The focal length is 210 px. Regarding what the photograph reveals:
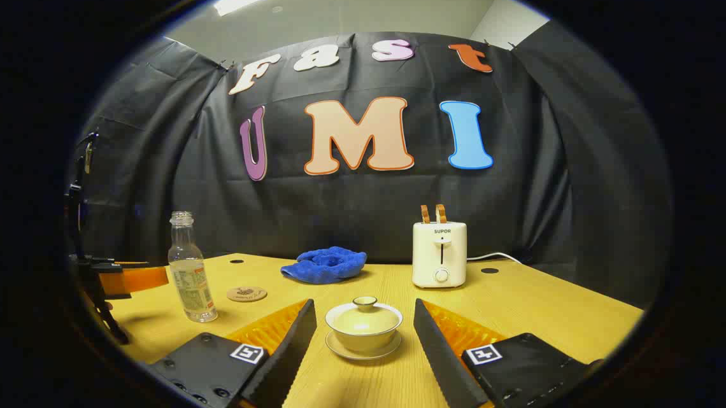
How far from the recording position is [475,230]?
0.645 meters

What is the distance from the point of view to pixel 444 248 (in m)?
0.439

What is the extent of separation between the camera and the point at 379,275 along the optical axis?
23.51 inches

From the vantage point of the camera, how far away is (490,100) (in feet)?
2.114

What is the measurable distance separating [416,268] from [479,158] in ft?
1.651

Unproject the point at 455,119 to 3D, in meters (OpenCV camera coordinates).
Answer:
(0.348, -0.373, 0.669)

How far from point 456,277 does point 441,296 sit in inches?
2.72

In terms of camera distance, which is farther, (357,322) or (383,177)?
(383,177)

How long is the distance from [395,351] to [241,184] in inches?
32.56

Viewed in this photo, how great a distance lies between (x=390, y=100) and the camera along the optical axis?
700 mm

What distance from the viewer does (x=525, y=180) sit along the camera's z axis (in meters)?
0.582

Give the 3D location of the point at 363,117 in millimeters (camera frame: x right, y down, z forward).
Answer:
(-1, -372, 710)

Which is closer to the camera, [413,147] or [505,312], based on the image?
[505,312]

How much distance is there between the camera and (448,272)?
427 millimetres

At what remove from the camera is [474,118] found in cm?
65.4

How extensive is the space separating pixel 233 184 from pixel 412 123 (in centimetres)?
77.0

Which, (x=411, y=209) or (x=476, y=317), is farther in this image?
(x=411, y=209)
